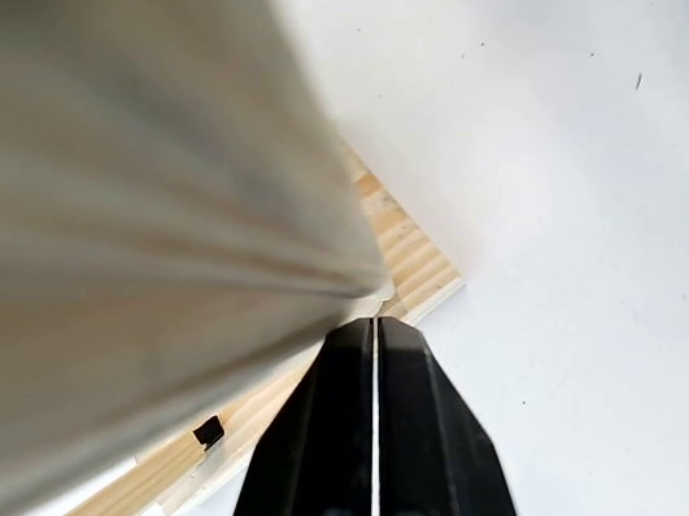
In this image, the depth of point (x=633, y=406) is roughly 0.182 m.
In this image, the depth of point (x=558, y=157) is roughly 0.213 m.
In this image, the depth of point (x=622, y=210) is roughly 0.198 m.
In this image, the depth of point (x=523, y=211) is roughly 0.214 m.
In this image, the depth of point (x=687, y=507) is roughly 0.167 m.
In this image, the depth of point (x=513, y=376) is roughly 0.202 m.
The depth of point (x=658, y=46) is 0.205 m.
The 3D distance between point (x=687, y=507) and point (x=633, y=406) comes to 0.051 m.
